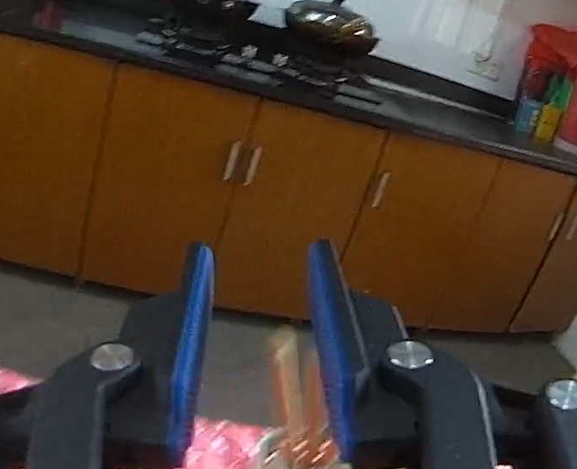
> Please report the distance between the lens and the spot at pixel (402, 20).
1.84 m
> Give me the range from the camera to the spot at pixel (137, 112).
1.27 m
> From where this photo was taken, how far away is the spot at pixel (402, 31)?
1.86 m
